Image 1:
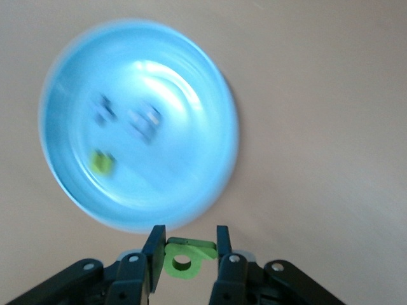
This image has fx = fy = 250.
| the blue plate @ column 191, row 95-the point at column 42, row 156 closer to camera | The blue plate @ column 191, row 95 |
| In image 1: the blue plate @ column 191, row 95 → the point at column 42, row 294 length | 19.1 cm |
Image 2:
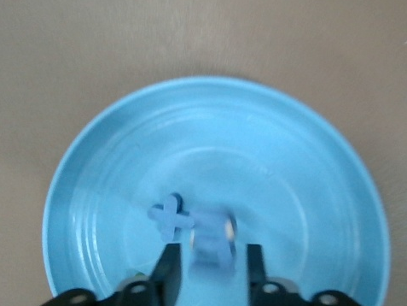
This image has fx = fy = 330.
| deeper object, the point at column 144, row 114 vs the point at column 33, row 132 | The point at column 33, row 132 |
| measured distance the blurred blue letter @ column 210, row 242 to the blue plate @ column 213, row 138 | 6.5 cm |
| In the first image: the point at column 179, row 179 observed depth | 25.1 cm |
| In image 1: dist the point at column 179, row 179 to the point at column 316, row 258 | 15.9 cm |
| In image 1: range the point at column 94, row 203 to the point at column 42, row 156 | 9.0 cm |
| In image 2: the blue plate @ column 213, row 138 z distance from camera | 19.8 cm |
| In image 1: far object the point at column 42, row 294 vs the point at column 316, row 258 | The point at column 316, row 258 |
